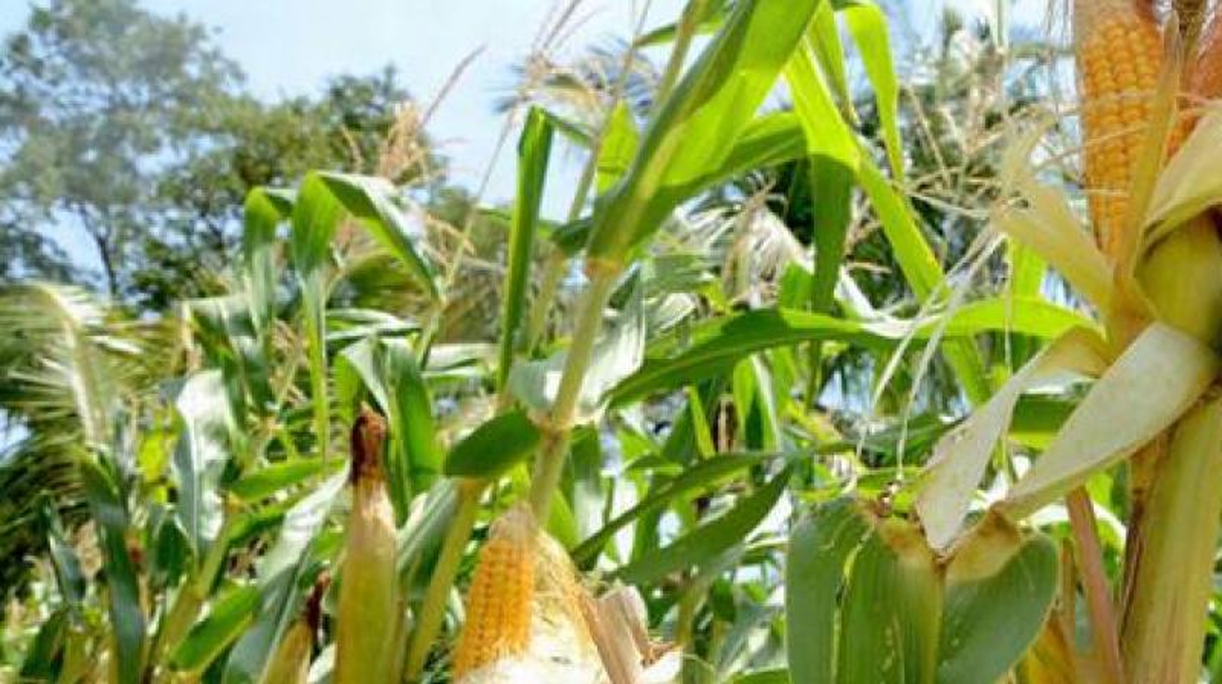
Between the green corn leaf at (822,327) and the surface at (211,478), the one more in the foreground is the green corn leaf at (822,327).
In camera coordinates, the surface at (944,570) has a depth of 1.29m.
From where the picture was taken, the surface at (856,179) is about 1.80m away.
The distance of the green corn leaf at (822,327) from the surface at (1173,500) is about 0.52m.
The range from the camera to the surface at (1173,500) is 1.30m.
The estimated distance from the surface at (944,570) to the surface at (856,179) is 0.58m.
